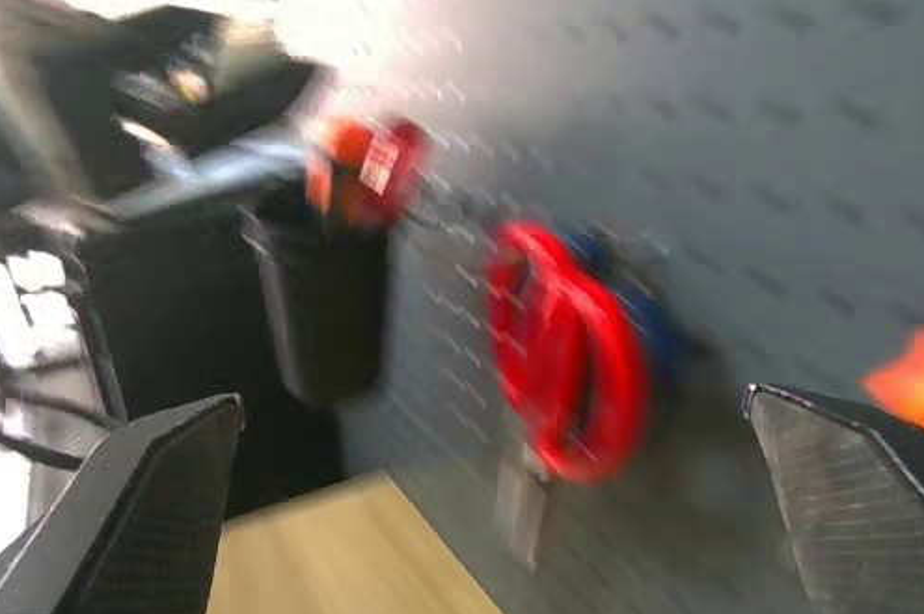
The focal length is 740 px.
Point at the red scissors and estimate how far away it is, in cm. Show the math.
Location: (572, 361)
Endpoints: (537, 224), (600, 478)
Size in the image = √((600 - 537)² + (478 - 224)²) = 262 px
True size ≈ 9.8 cm
Depth = focal length · true size / size in the image = 740 · 9.8 / 262 = 27.7 cm
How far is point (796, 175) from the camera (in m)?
0.194
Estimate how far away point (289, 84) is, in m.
0.302
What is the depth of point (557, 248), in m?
0.268
